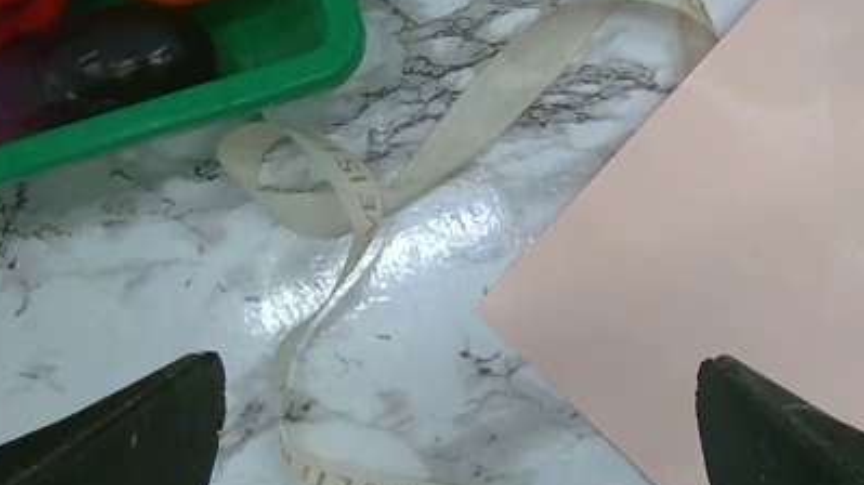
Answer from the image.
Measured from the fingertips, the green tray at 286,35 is 228 millimetres away.
